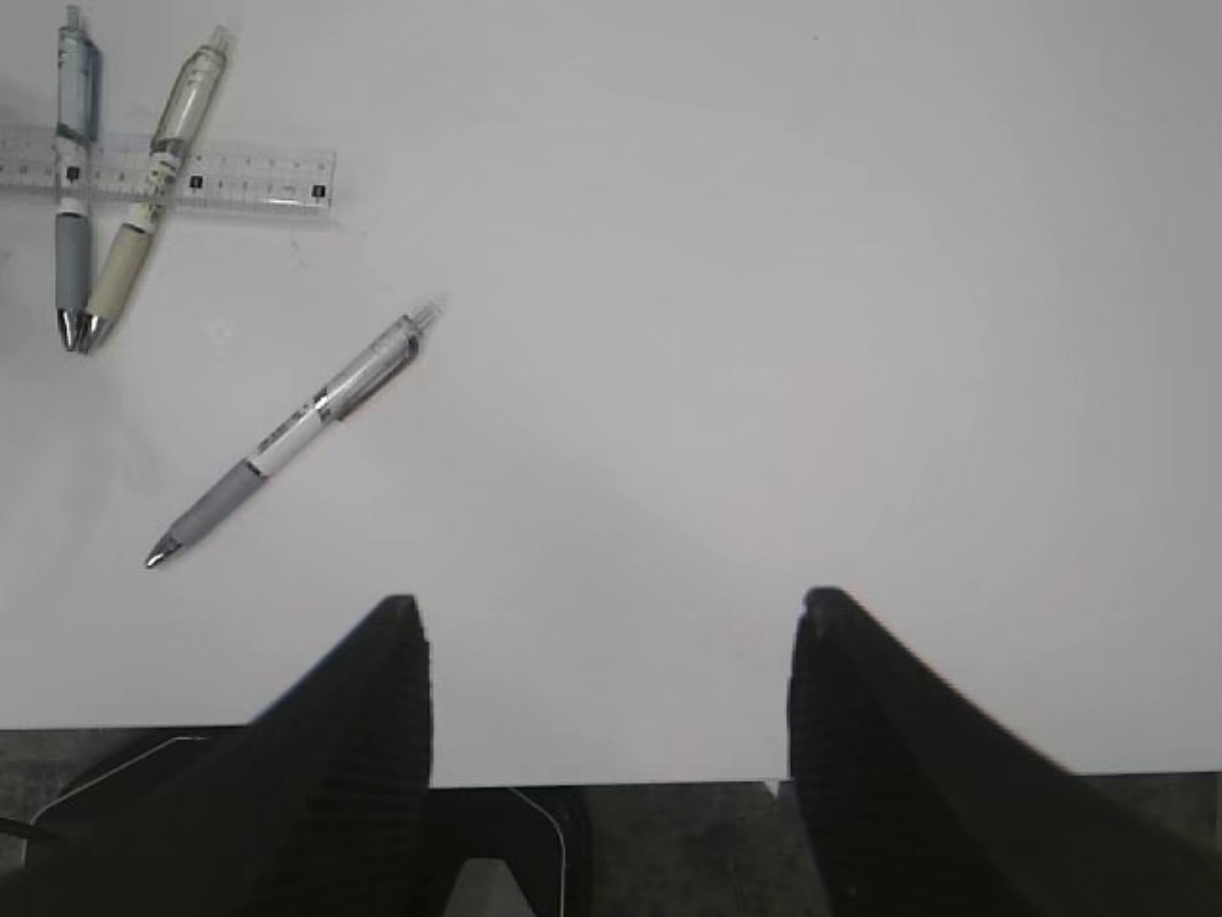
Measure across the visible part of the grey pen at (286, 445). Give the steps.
Physical span ≈ 15.0 cm
Opposite edges: (150, 569), (435, 311)
Span in the image = √((435 - 150)² + (569 - 311)²) = 384 px
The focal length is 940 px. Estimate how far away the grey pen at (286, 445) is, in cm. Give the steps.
Distance from the camera = focal length × physical span / span in the image = 940 × 15.0 / 384 = 36.7 cm
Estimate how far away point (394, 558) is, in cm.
37.4
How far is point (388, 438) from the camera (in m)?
0.381
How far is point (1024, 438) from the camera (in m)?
0.385
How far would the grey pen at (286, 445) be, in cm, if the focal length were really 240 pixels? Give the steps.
Distance from the camera = focal length × physical span / span in the image = 240 × 15.0 / 384 = 9.4 cm
